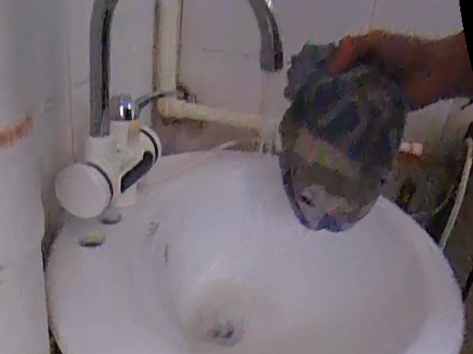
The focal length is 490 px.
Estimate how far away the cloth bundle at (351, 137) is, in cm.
50.9
